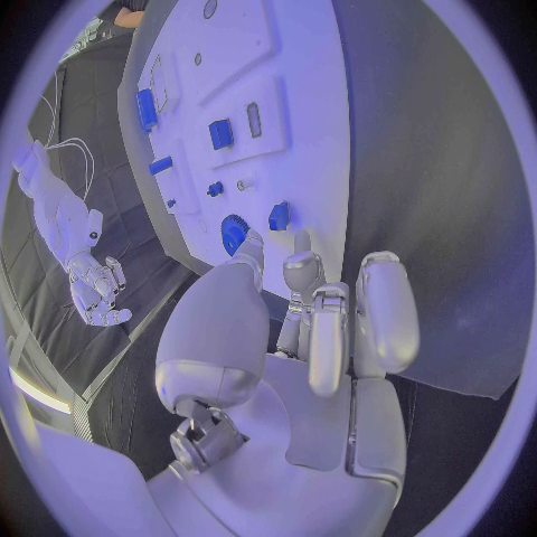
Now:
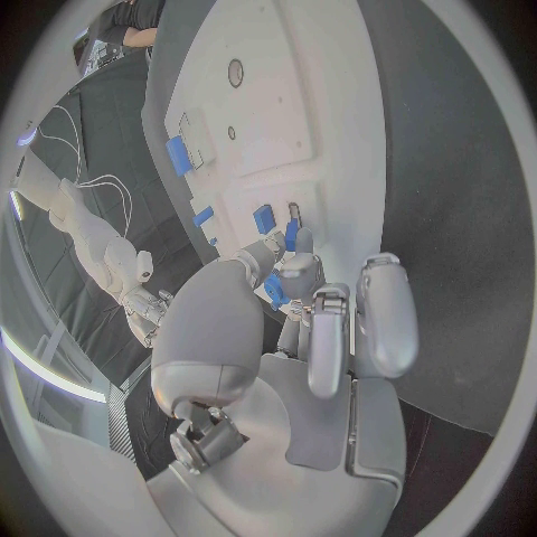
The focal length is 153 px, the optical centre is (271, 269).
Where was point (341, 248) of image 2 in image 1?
[305, 147]
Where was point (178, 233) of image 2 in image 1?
[143, 224]
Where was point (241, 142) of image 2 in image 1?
[205, 64]
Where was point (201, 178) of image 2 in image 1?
[165, 129]
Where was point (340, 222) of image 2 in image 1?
[301, 113]
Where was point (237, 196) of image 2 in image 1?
[197, 132]
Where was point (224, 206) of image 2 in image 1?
[184, 152]
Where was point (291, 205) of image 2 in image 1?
[249, 108]
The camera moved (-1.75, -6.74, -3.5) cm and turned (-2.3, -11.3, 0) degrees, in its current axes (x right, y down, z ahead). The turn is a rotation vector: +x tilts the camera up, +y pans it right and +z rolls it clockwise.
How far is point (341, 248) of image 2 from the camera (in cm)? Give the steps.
Match in image 1: (305, 147)
Lens distortion: too large to triangulate
Estimated depth ≈ 13.1 cm
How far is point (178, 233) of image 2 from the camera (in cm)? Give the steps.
Match in image 1: (143, 224)
Lens distortion: too large to triangulate
Estimated depth ≈ 101.7 cm
